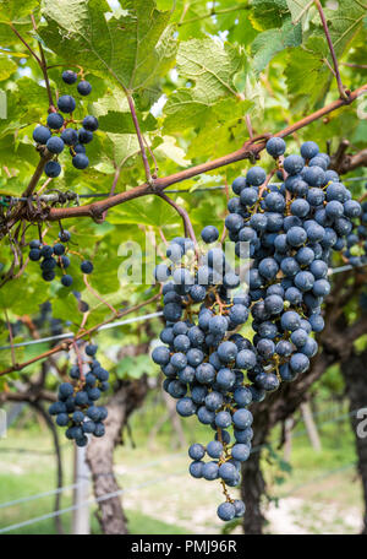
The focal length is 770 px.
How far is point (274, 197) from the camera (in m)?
0.54
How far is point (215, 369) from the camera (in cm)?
52.8
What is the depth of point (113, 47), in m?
0.56
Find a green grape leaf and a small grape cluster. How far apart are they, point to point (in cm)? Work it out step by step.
Green grape leaf: pixel (209, 68), depth ≈ 60.4 cm
Small grape cluster: pixel (208, 358), depth ≈ 53.9 cm
Gap across the image ≈ 22.1 cm
Depth gap = 60.4 - 53.9 = 6.5 cm
Distance = sqrt(gap across the image^2 + depth gap^2) = sqrt(22.1^2 + 6.5^2) = 23.0 cm
